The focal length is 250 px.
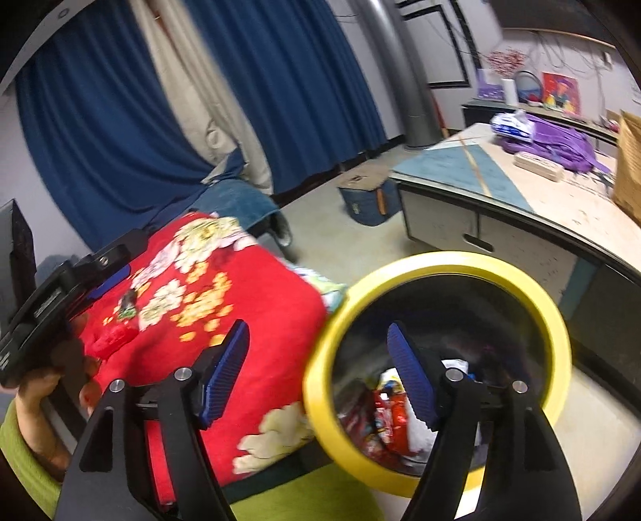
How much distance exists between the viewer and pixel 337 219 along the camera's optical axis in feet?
4.955

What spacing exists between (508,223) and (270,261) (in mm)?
531

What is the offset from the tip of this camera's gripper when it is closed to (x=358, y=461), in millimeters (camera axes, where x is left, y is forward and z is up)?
(-31, 18, -122)

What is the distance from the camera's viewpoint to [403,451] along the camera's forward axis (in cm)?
26.3

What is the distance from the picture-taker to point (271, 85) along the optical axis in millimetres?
1457

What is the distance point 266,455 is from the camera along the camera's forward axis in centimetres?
17.4

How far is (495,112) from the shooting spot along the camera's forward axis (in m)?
1.055

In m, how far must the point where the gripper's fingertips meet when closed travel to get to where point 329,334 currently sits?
0.140

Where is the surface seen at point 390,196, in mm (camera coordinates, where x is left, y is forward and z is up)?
(-382, 1240, 355)

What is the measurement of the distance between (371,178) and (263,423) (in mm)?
1248

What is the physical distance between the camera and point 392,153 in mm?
2086

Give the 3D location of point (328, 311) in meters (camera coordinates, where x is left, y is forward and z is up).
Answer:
(-0.011, 0.255, -0.051)

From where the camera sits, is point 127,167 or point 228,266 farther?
point 127,167

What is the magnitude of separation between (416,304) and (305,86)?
1.923m

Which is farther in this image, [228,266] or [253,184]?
[253,184]

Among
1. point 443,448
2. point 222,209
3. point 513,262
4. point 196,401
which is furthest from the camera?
point 222,209

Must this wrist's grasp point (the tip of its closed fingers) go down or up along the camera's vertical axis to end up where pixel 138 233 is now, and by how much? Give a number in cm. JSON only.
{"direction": "up", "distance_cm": 5.6}

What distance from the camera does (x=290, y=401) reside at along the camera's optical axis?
0.201m

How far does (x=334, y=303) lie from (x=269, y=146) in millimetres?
1762

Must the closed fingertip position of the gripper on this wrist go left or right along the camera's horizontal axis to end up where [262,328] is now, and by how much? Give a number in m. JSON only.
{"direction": "left", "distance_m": 0.052}

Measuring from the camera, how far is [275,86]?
147.9 centimetres

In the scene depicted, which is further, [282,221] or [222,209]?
[282,221]

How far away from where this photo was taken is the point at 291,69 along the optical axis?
58.19 inches

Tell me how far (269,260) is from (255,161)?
1.680 metres

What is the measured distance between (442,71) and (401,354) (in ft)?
7.952

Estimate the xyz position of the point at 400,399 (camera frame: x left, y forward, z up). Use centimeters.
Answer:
(-13.0, 33.4, -21.8)

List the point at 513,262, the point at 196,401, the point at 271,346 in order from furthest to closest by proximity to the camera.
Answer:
1. the point at 513,262
2. the point at 271,346
3. the point at 196,401
